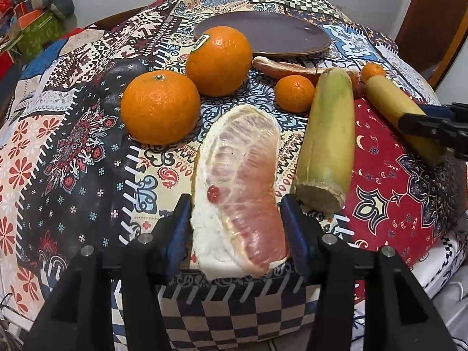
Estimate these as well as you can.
If the robot must leave behind whichever item appears nearer the top of the photo, which of the peeled pomelo wedge or the peeled pomelo segment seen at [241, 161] does it take?
Answer:
the peeled pomelo wedge
Taking the top-left corner as the origin, which would have the maximum y pixel coordinate, the peeled pomelo segment or the peeled pomelo wedge?
Answer:
the peeled pomelo wedge
